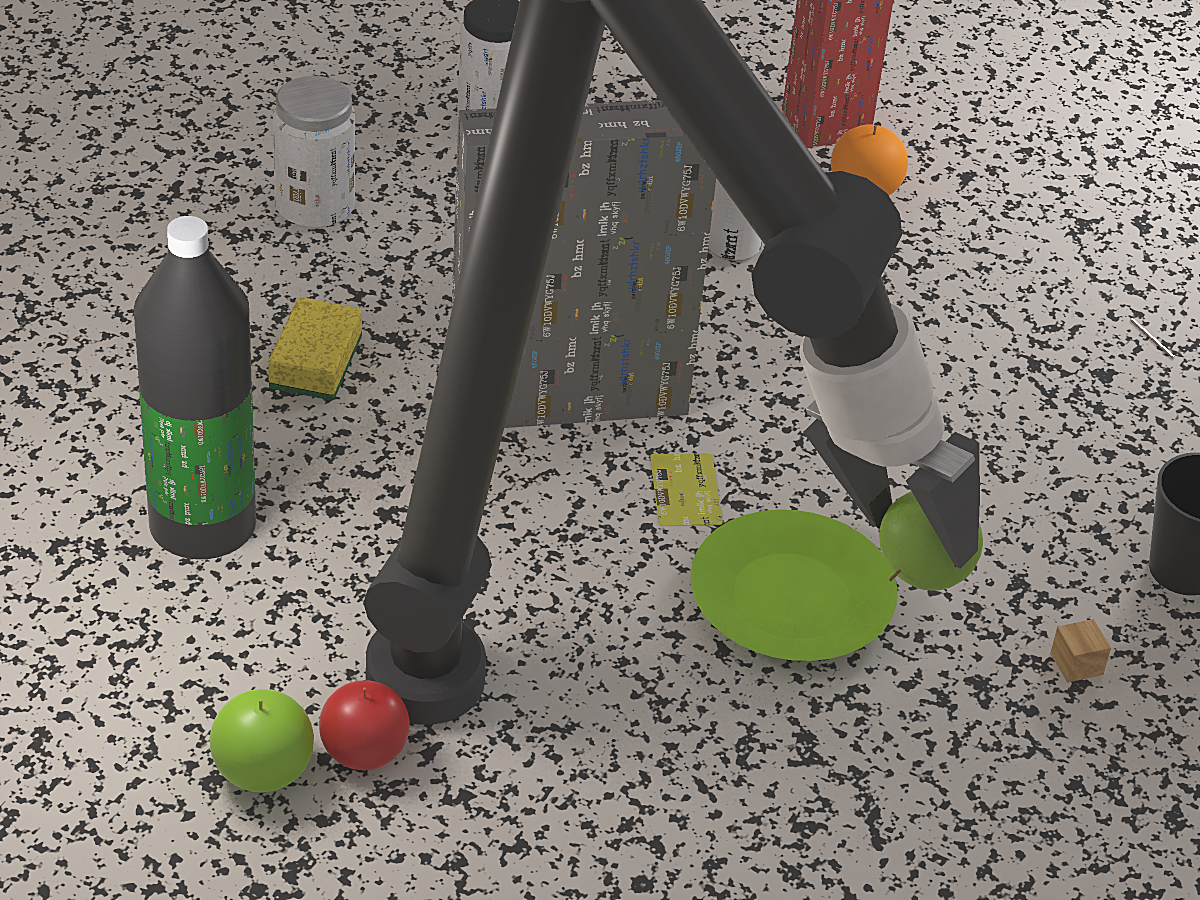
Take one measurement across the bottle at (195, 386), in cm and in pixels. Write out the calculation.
Real size ≈ 8.6 cm
Endpoints: (139, 389), (251, 385)
Apparent size = √((251 − 139)² + (389 − 385)²) = 112 px
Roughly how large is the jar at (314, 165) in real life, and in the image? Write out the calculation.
Real size ≈ 14.0 cm
Endpoints: (314, 76), (314, 227)
Apparent size = 227 − 76 = 151 px
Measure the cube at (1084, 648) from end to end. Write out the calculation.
Real size ≈ 4.7 cm
Endpoints: (1052, 656), (1108, 644)
Apparent size = √((1108 − 1052)² + (656 − 644)²) = 57 px
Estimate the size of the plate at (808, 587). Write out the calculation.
Real size ≈ 16.9 cm
Endpoints: (691, 568), (896, 602)
Apparent size = √((896 − 691)² + (602 − 568)²) = 208 px
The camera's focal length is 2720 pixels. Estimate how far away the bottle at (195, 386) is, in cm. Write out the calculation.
Distance from the camera = focal length × real size / apparent size = 2720 × 8.6 / 112 = 208.9 cm
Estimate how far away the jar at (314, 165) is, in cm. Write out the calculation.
Distance from the camera = focal length × real size / apparent size = 2720 × 14.0 / 151 = 252.2 cm
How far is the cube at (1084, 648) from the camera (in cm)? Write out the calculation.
Distance from the camera = focal length × real size / apparent size = 2720 × 4.7 / 57 = 224.3 cm
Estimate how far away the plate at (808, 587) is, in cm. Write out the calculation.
Distance from the camera = focal length × real size / apparent size = 2720 × 16.9 / 208 = 221.0 cm
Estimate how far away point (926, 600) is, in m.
2.238
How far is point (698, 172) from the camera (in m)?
2.193
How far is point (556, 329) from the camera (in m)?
2.284
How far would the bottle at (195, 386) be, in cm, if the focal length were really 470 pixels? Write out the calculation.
Distance from the camera = focal length × real size / apparent size = 470 × 8.6 / 112 = 36.1 cm
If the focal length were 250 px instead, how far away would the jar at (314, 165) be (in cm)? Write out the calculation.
Distance from the camera = focal length × real size / apparent size = 250 × 14.0 / 151 = 23.2 cm
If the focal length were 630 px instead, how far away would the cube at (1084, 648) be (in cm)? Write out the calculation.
Distance from the camera = focal length × real size / apparent size = 630 × 4.7 / 57 = 51.9 cm
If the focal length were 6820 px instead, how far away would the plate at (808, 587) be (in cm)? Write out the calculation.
Distance from the camera = focal length × real size / apparent size = 6820 × 16.9 / 208 = 554.1 cm
